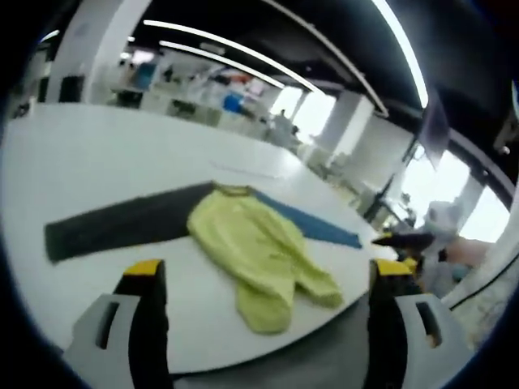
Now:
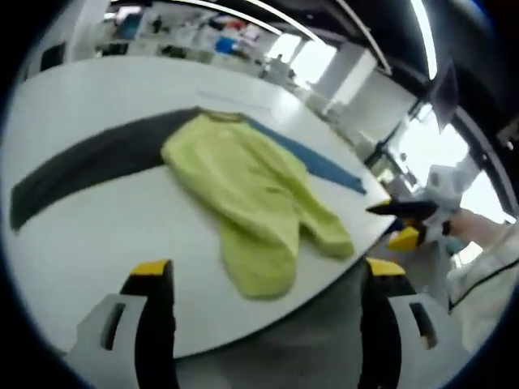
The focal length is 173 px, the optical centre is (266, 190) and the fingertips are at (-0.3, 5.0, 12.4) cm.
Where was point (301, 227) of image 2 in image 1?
[296, 284]
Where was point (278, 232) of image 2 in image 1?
[278, 289]
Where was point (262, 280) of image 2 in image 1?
[266, 321]
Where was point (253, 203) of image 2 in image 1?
[259, 268]
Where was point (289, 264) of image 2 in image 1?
[285, 310]
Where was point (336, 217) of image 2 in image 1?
[327, 274]
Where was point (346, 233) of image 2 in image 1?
[336, 286]
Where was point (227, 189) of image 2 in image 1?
[240, 259]
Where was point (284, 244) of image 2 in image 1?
[281, 296]
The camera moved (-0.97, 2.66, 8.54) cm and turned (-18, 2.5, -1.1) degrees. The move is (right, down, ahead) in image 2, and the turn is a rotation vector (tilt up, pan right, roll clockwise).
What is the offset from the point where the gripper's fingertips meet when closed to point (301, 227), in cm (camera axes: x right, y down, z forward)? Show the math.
Match in image 1: (296, 284)
Lens distortion: too large to triangulate
Depth by eye: about 26.5 cm
Right of the camera: about 5.5 cm
Down from the camera: about 5.9 cm
From the fingertips = (right, down, depth) - fingertips = (5.5, 5.9, 26.5) - (-0.3, 5.0, 12.4) = (5.8, 0.9, 14.1) cm
Between the fingers? no
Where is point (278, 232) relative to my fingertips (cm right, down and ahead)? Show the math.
Match in image 1: (278, 289)
Lens distortion: too large to triangulate
Depth by eye: about 19.1 cm
Right of the camera: about 1.4 cm
Down from the camera: about 4.8 cm
From the fingertips = (right, down, depth) - fingertips = (1.4, 4.8, 19.1) - (-0.3, 5.0, 12.4) = (1.7, -0.2, 6.7) cm
Between the fingers? no
